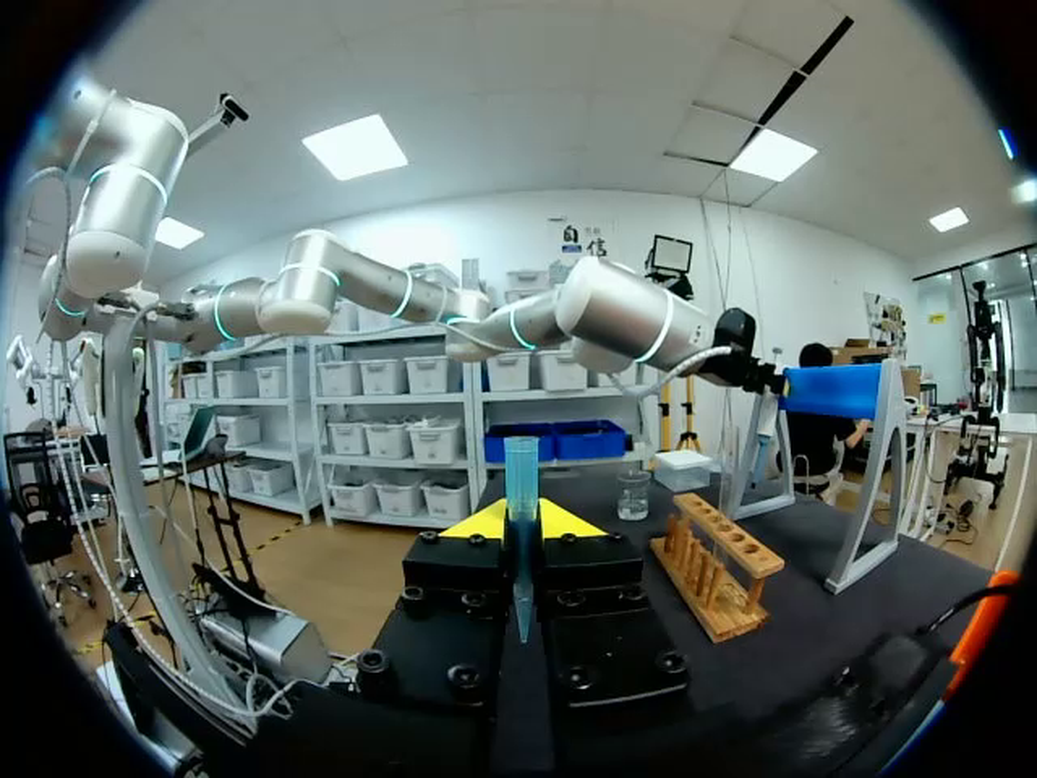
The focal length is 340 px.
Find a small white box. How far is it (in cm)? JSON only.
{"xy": [509, 368], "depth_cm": 207.3}
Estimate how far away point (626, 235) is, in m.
2.573
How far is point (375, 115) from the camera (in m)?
1.436
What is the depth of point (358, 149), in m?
1.725
